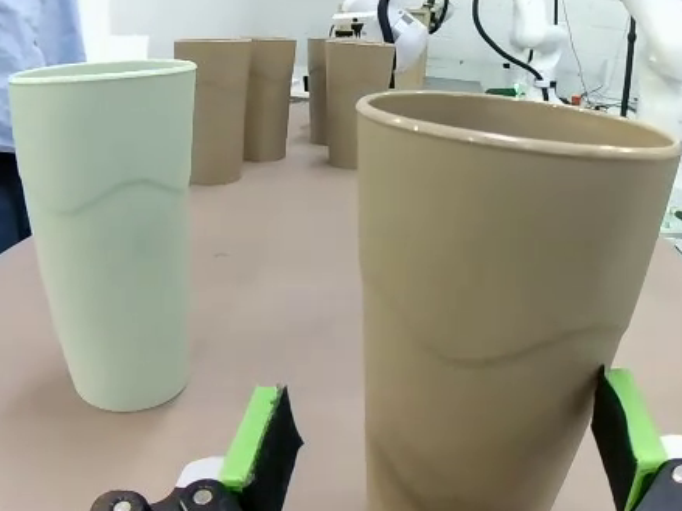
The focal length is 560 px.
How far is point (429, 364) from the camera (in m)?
0.136
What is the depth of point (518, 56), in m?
2.141
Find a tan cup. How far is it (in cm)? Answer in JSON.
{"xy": [511, 213], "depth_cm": 11.4}
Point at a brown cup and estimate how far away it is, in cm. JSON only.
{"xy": [359, 66], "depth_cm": 66.6}
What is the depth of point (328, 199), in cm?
59.1
